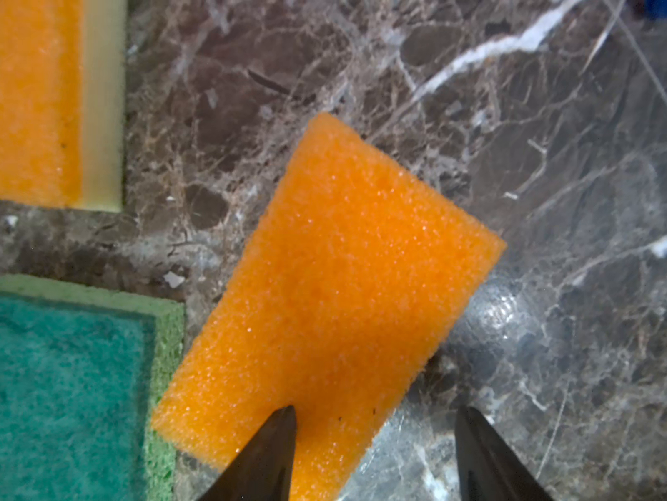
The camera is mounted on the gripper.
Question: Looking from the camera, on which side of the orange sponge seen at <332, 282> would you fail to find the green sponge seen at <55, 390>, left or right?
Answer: Right.

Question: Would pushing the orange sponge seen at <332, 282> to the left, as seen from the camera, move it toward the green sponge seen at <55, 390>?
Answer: Yes.

